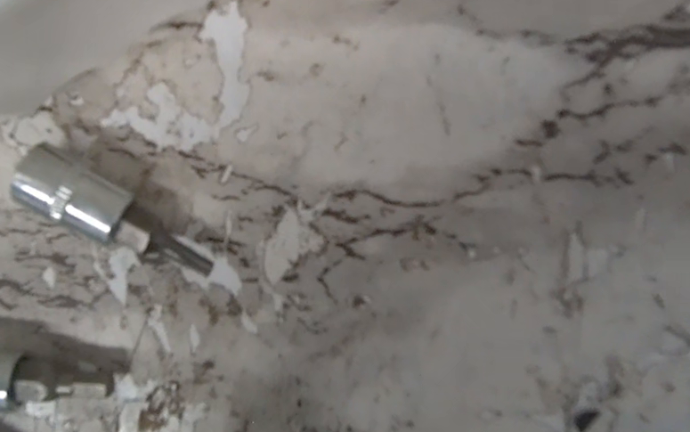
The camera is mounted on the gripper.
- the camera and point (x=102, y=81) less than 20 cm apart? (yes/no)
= yes
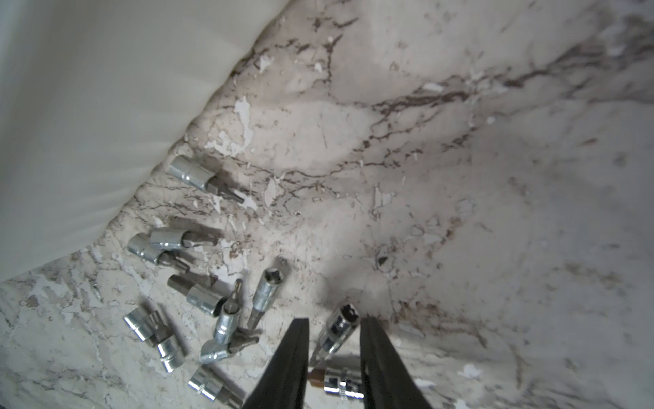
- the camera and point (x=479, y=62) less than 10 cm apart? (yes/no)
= yes
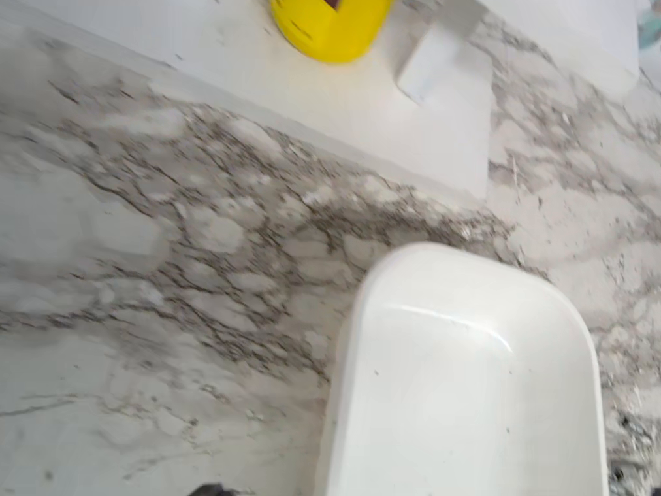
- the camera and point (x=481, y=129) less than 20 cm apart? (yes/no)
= no
